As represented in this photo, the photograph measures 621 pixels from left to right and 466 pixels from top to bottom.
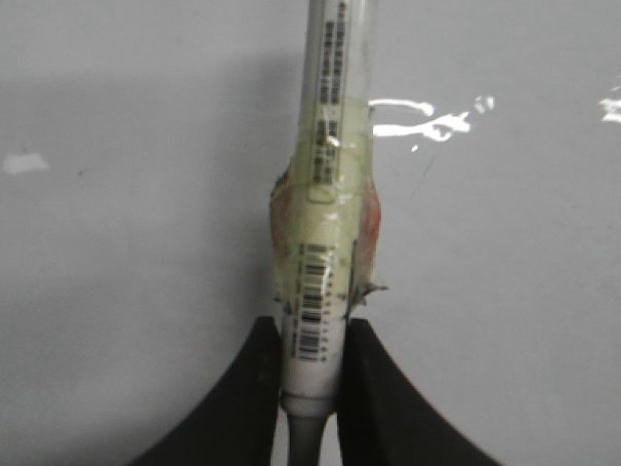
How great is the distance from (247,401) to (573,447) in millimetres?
172

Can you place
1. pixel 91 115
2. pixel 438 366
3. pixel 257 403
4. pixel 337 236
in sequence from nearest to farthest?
pixel 257 403 < pixel 337 236 < pixel 91 115 < pixel 438 366

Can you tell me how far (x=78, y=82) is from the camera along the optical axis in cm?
15.6

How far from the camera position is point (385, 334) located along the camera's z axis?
181 mm

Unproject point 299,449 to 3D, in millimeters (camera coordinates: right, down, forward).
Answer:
(-2, 44, 107)

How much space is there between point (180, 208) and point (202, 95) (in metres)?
0.037

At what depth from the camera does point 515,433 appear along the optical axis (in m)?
0.195

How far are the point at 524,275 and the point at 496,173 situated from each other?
0.125 feet

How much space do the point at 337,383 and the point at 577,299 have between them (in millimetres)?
120

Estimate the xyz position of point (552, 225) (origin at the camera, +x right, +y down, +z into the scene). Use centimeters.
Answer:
(8.6, -0.3, 17.9)

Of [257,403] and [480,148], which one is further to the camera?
[480,148]

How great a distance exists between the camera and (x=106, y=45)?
155 mm

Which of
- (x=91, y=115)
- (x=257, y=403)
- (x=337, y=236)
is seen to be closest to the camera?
(x=257, y=403)

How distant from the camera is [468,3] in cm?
16.3

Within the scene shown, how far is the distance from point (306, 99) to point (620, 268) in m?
0.144

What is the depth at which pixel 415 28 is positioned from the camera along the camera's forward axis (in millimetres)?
163

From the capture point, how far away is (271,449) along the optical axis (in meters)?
0.085

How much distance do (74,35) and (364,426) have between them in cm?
14.1

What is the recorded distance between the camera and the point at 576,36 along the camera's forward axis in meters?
0.168

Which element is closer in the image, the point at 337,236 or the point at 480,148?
the point at 337,236

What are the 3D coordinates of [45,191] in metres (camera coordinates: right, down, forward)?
(-0.084, -0.013, 0.161)

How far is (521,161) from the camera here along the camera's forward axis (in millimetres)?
174
